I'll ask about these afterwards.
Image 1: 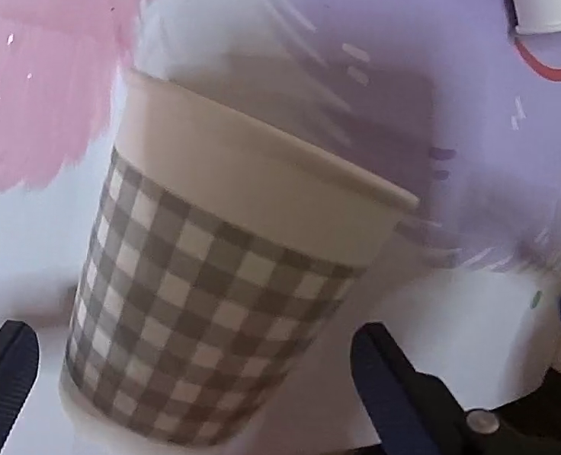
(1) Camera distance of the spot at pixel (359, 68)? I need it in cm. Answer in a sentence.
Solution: I'd say 15.5 centimeters.
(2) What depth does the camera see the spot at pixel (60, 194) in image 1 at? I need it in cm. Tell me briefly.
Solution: Depth: 12.0 centimeters.
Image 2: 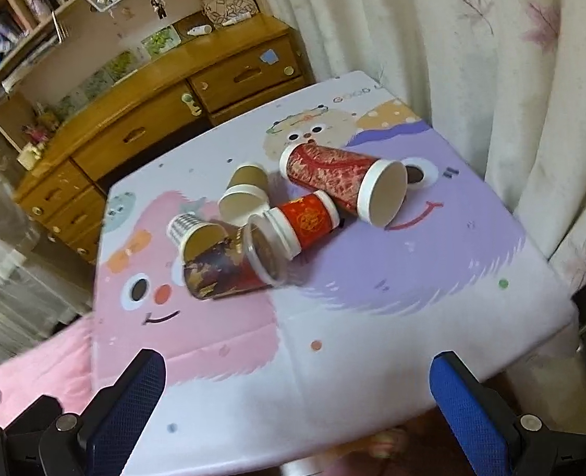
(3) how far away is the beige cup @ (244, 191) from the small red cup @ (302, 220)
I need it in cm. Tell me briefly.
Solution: About 10.5 centimeters, straight-line.
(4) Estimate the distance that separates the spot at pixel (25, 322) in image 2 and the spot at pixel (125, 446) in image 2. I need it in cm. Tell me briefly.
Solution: Just about 192.0 centimeters.
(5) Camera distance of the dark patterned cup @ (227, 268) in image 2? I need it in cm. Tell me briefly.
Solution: Depth: 38.9 centimeters.
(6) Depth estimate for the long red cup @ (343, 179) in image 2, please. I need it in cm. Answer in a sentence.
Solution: Its depth is about 40.2 centimeters.
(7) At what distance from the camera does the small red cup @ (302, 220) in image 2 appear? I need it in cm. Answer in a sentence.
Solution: Its depth is about 40.1 centimeters.
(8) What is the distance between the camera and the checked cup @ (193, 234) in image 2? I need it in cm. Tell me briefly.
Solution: 43.0 centimeters or so.
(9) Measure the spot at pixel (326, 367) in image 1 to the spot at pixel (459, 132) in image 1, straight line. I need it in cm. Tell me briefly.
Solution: Approximately 11.2 centimeters.
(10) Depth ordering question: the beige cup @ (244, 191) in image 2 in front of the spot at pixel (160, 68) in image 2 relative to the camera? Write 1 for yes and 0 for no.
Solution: 1
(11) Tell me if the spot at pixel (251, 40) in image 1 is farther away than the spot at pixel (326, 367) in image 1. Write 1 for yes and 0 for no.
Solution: 0
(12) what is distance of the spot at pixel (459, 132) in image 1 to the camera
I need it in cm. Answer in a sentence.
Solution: The depth is 18.7 centimeters.
